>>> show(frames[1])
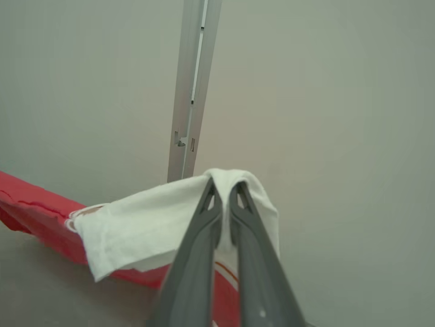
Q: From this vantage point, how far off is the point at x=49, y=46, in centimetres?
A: Approximately 60.8 centimetres.
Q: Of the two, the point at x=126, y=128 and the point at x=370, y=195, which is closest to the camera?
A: Going with the point at x=370, y=195.
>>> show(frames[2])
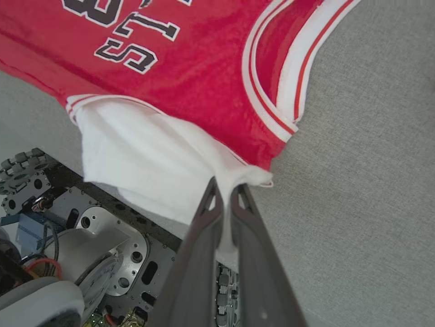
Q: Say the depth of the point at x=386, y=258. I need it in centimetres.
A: The point at x=386, y=258 sits about 20.0 centimetres away.
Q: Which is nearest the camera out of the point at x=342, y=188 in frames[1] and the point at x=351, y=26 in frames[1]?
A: The point at x=351, y=26 in frames[1] is nearer the lens.
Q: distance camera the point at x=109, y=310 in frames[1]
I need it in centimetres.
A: About 30.4 centimetres from the camera.
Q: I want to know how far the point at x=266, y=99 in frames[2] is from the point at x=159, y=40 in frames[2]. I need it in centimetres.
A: approx 11.7 centimetres
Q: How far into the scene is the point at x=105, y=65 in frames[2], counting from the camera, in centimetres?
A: Looks like 22.0 centimetres.
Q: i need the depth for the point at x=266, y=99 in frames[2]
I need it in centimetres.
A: 19.5 centimetres or so.
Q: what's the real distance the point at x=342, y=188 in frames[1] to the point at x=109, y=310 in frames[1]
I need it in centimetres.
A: Approximately 47.7 centimetres.
